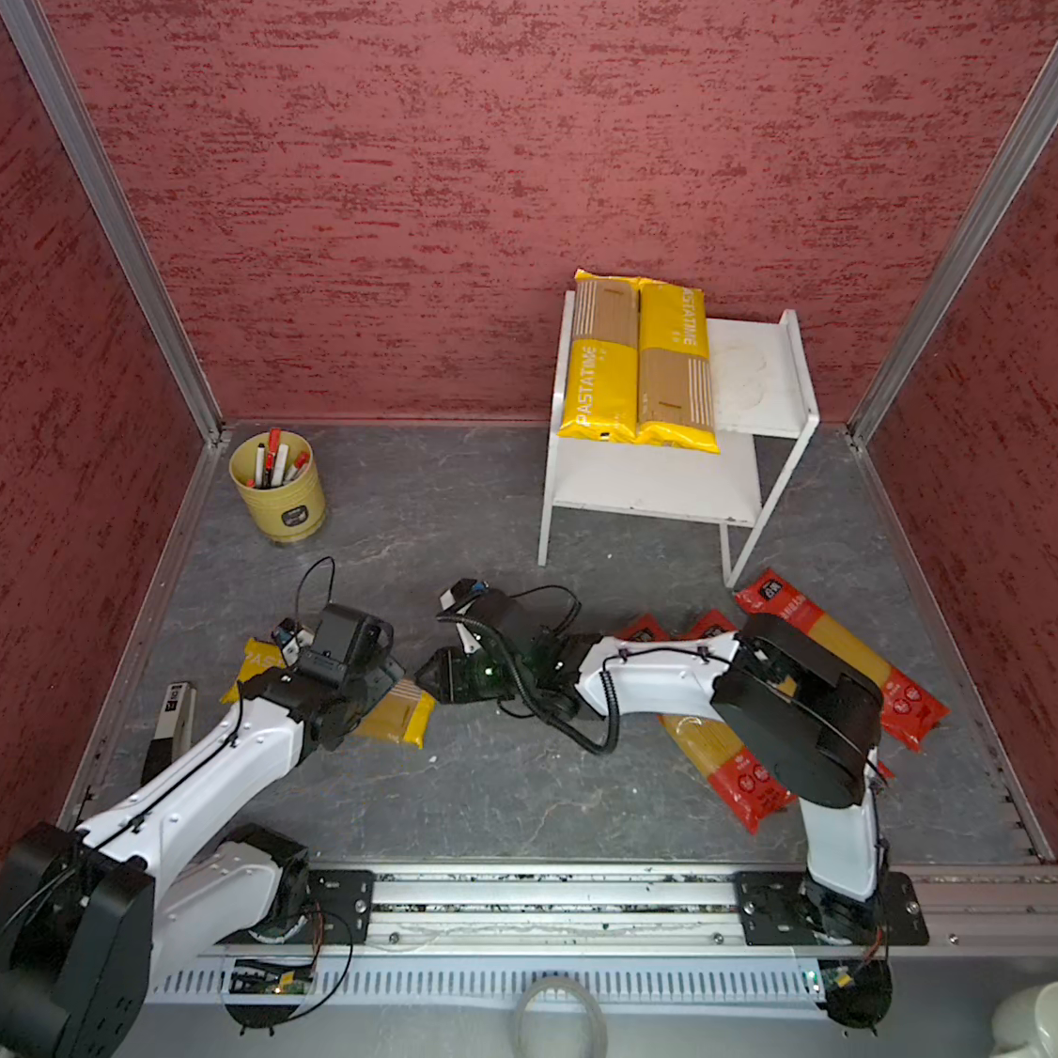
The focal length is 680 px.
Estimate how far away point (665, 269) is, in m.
1.012
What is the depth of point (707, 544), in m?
1.077
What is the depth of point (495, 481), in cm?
115.3
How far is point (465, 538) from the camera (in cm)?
107.8
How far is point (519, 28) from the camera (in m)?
0.770
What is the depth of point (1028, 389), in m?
0.880
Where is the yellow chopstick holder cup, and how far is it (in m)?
(276, 474), 1.021 m
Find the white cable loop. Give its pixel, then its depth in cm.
(564, 982), 71.6 cm
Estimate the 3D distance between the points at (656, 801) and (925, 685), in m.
0.416
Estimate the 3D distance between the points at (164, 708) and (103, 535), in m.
0.265
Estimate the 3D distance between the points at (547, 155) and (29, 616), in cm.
84.8
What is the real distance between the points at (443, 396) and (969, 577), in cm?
87.5
